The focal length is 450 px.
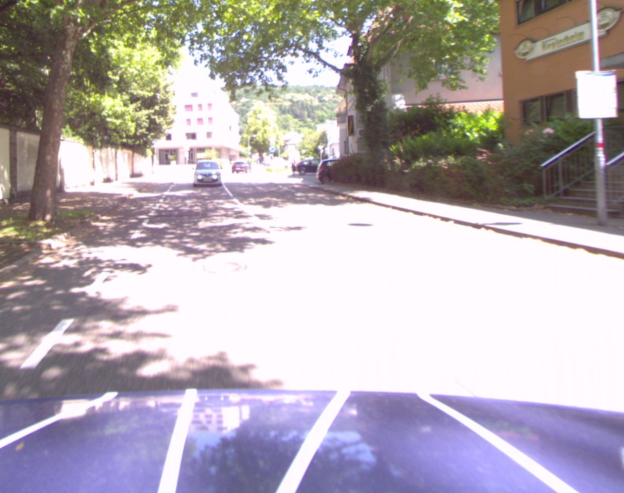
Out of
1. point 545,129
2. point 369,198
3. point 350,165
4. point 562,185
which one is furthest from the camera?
point 350,165

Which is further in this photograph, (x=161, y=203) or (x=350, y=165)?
(x=350, y=165)

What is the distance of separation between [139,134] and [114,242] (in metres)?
26.2

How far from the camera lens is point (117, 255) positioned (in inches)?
308

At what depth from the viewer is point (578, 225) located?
38.5 feet

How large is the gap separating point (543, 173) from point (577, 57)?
4265 mm

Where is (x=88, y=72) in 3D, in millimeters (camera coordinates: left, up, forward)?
(7986, 6118, 14162)

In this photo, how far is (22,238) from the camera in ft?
27.1

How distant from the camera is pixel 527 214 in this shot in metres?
12.7

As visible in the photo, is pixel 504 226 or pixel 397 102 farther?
pixel 397 102

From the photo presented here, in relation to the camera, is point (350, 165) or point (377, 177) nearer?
point (377, 177)

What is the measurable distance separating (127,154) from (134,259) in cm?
2813

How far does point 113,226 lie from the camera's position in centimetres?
1096

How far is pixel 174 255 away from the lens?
7.88 meters

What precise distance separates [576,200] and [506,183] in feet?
4.61

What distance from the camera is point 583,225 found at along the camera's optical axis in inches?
458

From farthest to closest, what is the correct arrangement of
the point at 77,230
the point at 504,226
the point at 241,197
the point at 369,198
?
the point at 241,197
the point at 369,198
the point at 504,226
the point at 77,230

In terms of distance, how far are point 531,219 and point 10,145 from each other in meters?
15.6

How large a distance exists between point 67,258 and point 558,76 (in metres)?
15.0

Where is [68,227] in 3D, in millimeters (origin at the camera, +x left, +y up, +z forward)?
(5796, 335, 9806)

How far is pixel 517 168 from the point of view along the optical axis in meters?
13.3

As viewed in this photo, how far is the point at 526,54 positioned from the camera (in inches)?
640

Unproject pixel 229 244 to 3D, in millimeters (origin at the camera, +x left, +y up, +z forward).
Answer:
(1777, 11, 9422)
